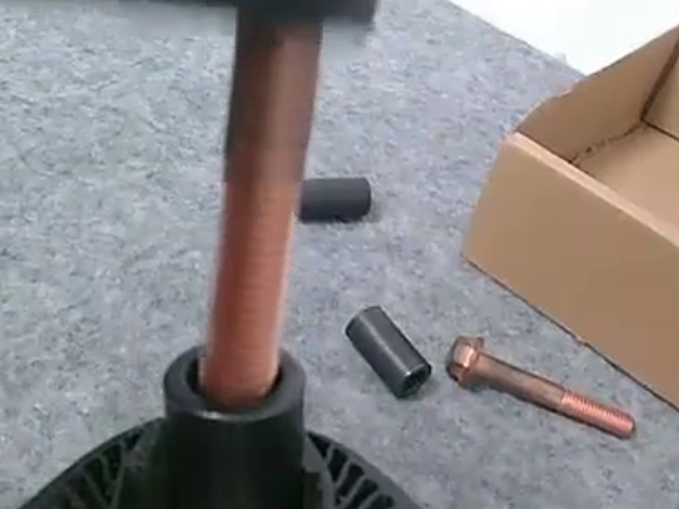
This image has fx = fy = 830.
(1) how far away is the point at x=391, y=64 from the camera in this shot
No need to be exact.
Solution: Looks like 48 centimetres.
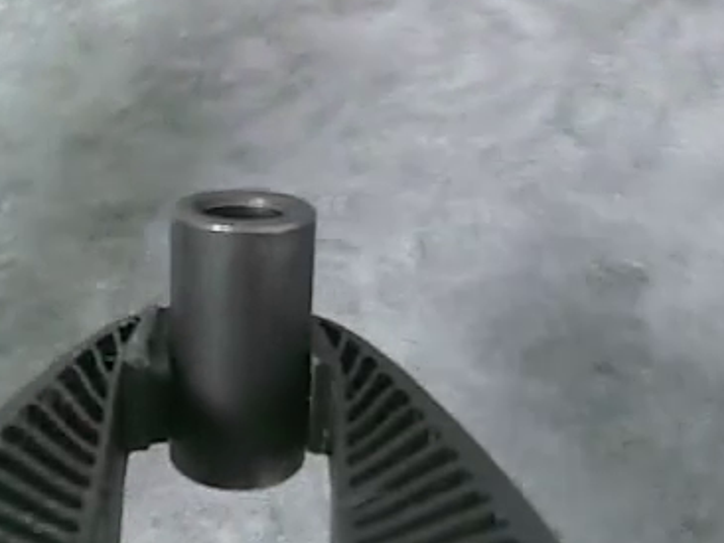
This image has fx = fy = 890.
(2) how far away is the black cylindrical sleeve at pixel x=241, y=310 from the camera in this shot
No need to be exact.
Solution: Looks like 12 centimetres.
